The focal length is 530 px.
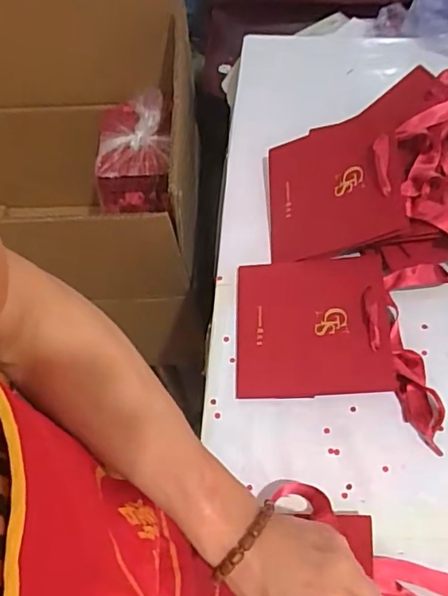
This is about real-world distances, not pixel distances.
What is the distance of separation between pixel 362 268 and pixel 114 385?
11.14 inches

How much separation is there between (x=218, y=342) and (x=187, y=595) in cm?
22.6

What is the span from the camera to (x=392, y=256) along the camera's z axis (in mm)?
515

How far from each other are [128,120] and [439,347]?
66.5 centimetres

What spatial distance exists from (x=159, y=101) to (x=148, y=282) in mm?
349

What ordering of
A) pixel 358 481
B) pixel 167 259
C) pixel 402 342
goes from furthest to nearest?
pixel 167 259
pixel 402 342
pixel 358 481

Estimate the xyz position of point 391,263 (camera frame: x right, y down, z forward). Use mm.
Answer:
(166, -33, 517)

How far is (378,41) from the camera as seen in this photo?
0.747 metres

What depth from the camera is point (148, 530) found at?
31.0cm

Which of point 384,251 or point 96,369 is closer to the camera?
point 96,369

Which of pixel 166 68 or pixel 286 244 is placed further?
pixel 166 68

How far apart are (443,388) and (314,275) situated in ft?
0.528

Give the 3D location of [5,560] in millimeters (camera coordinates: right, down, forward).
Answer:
(-66, 80, 159)

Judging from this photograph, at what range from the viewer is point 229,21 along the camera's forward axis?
98.9 centimetres

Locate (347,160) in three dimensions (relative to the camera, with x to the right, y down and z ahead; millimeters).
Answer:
(123, -134, 536)

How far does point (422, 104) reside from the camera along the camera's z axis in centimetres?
53.0

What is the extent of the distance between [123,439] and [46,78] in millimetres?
795

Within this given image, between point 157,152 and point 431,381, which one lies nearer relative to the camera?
point 431,381

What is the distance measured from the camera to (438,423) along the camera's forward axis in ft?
1.428

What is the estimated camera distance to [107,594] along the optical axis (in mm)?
229

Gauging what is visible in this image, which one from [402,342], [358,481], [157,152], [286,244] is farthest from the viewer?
[157,152]

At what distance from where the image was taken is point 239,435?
17.95 inches

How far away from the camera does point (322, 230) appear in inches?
20.68
